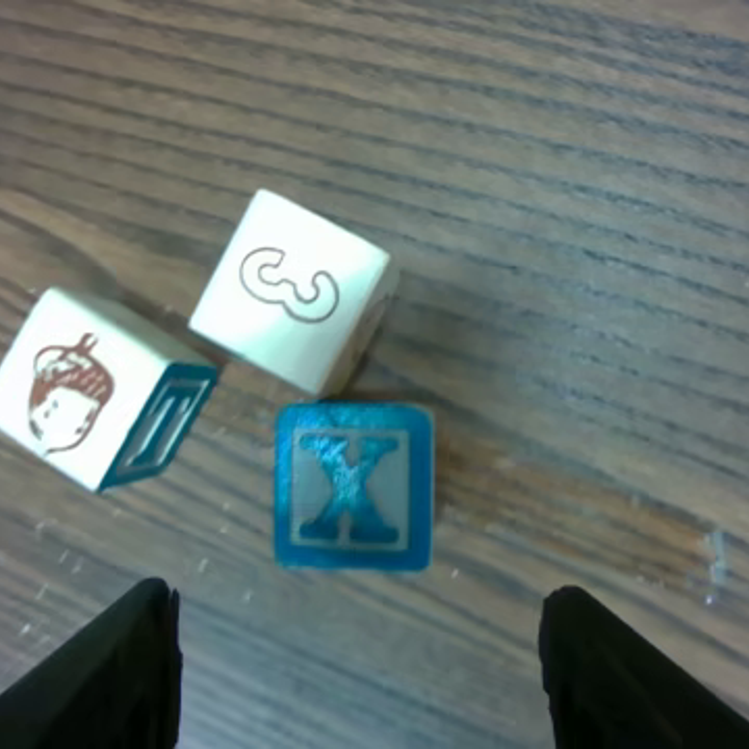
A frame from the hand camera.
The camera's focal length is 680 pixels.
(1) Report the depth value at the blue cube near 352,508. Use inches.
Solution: 4.9 inches.
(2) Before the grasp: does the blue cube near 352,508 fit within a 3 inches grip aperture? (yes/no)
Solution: Yes.
